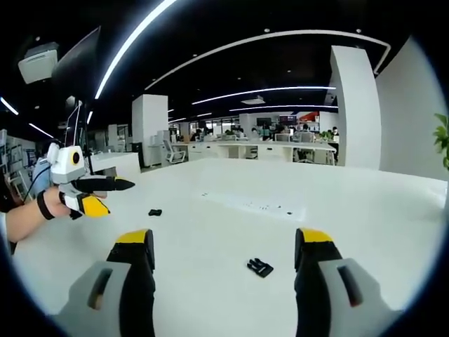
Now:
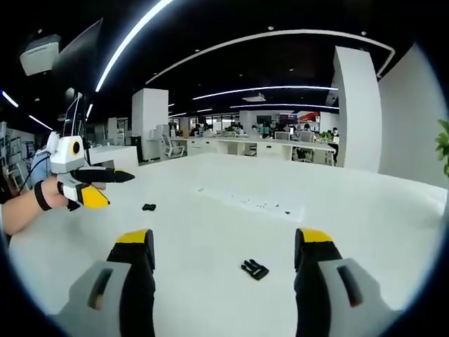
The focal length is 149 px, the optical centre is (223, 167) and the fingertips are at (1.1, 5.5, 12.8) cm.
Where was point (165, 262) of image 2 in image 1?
[166, 264]
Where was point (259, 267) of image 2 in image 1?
[264, 265]
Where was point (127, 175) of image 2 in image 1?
[127, 183]
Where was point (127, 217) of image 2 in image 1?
[129, 224]
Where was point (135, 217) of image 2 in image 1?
[138, 223]
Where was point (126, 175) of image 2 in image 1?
[126, 183]
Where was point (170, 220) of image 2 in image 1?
[173, 224]
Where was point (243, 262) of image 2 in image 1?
[248, 261]
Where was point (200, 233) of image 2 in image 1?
[205, 236]
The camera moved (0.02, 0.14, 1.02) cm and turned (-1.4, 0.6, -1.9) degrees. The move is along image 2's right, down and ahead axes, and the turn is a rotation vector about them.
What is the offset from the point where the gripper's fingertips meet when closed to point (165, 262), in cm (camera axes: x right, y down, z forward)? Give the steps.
Match in image 1: (166, 264)
Lens distortion: too large to triangulate
Depth: about 16.1 cm
Right of the camera: about -8.0 cm
Down from the camera: about 13.0 cm
Offset = (right, down, depth) - fingertips = (-8.0, 13.0, 16.1) - (1.1, 5.5, 12.8) = (-9.1, 7.5, 3.3) cm
Between the fingers? no
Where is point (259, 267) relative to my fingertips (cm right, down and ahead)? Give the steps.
Match in image 1: (264, 265)
Lens distortion: too large to triangulate
Depth: about 15.2 cm
Right of the camera: about 4.5 cm
Down from the camera: about 12.4 cm
Offset = (right, down, depth) - fingertips = (4.5, 12.4, 15.2) - (1.1, 5.5, 12.8) = (3.4, 6.9, 2.4) cm
Between the fingers? no
